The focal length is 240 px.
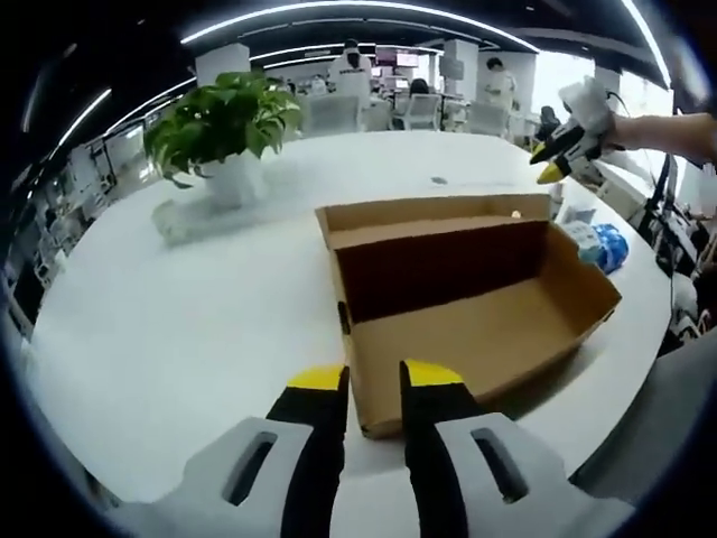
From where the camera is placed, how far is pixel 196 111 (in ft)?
0.92

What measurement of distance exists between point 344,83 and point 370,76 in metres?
0.33

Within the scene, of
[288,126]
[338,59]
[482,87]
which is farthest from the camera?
[482,87]

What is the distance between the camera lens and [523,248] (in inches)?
10.49

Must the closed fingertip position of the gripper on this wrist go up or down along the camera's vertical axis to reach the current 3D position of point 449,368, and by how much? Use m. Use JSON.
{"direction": "down", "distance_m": 0.058}

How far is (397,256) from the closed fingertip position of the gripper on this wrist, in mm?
124

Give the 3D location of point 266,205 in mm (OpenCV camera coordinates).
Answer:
(-222, -118, 470)

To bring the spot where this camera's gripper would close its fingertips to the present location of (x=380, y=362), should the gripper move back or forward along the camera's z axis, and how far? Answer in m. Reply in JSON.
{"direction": "forward", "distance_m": 0.097}

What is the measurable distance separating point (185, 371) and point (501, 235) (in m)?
0.41

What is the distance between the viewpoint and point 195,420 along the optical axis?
15.7 centimetres

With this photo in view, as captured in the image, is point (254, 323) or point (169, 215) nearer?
point (254, 323)

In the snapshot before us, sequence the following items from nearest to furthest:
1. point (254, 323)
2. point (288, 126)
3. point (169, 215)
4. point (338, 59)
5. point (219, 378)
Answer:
point (219, 378) < point (254, 323) < point (169, 215) < point (288, 126) < point (338, 59)

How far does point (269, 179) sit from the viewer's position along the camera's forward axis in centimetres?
58.0

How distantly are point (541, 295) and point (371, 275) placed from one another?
9.71 inches

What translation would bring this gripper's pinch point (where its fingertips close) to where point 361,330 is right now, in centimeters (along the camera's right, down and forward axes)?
(-0.5, 2.5, 12.6)

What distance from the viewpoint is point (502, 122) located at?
7.065ft

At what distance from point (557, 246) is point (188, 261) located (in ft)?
1.93

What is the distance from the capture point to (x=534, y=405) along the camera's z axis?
166 millimetres

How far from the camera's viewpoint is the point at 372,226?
36.6 cm

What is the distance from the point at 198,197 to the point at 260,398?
62.3 centimetres

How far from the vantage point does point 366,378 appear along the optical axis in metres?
0.21

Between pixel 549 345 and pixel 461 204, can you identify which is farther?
pixel 461 204

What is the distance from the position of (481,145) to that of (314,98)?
4.308 feet

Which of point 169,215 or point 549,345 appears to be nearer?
point 549,345

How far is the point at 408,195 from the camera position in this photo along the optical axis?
18.80 inches

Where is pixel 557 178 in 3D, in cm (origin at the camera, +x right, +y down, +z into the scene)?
(29.1, -12.6, 26.4)

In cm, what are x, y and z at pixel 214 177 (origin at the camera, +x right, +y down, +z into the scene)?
(-32.4, -17.4, 40.0)
